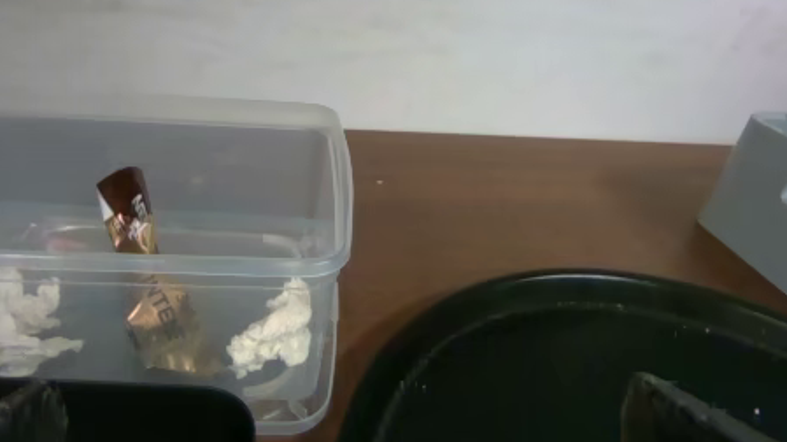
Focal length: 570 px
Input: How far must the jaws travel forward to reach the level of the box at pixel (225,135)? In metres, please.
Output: 0.306 metres.
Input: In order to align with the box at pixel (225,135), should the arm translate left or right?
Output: Left.
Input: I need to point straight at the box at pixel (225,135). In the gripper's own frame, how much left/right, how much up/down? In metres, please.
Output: 0.086 metres to the left and 0.058 metres down.
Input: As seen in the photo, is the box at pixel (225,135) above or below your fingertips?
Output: Above.
